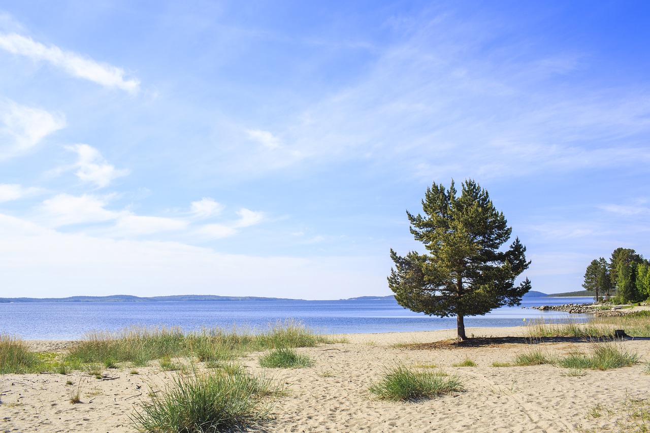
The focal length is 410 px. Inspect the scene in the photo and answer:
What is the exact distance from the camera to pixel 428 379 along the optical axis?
8.60m

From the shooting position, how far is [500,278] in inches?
684

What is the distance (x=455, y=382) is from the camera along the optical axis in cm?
880

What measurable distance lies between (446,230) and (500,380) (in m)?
10.5

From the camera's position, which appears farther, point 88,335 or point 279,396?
point 88,335

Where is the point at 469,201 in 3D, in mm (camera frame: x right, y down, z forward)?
(6678, -681, 18750)

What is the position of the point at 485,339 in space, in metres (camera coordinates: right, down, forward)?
(7.96, 6.11, 20.08)

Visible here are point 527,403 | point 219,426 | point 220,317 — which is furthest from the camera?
point 220,317

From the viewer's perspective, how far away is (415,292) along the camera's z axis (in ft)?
61.1

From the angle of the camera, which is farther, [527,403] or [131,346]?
[131,346]

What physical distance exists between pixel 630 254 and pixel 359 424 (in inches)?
3476

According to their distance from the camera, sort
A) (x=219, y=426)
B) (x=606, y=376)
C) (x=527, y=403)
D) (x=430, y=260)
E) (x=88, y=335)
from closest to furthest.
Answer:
1. (x=219, y=426)
2. (x=527, y=403)
3. (x=606, y=376)
4. (x=88, y=335)
5. (x=430, y=260)

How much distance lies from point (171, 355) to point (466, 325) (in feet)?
115

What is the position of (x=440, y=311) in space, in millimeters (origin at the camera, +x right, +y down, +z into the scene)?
(5246, 4331, 18500)

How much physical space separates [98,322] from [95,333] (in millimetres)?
47549

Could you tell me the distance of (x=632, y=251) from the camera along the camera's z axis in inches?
2953

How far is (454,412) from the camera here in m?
6.96

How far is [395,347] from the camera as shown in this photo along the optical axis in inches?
738

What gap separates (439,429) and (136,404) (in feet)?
16.7

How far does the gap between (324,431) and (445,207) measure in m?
15.1

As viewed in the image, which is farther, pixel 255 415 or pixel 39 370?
pixel 39 370

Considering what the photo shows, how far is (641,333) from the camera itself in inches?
754

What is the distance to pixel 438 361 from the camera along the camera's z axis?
13.7 metres
